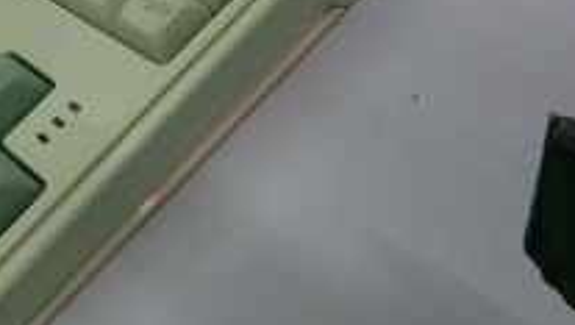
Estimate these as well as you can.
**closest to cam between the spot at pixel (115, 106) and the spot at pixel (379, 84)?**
spot at pixel (115, 106)

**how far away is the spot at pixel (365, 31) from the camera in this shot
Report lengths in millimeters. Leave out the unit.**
172

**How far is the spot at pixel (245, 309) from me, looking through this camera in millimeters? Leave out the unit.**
133

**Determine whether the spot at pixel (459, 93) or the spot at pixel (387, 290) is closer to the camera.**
spot at pixel (387, 290)

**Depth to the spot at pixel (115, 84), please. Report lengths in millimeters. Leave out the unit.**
132

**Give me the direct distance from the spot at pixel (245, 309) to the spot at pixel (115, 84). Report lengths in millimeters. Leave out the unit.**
57

